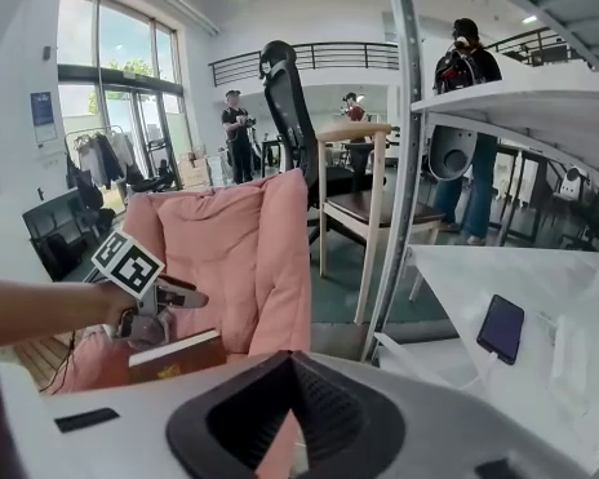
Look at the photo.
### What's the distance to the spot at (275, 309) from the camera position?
0.400m

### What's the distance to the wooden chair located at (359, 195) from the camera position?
0.866m

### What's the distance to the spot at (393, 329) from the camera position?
0.701m

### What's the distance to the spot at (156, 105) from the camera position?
3.401m

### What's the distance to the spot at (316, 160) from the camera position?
0.925m

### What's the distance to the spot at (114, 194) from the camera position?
2.665m

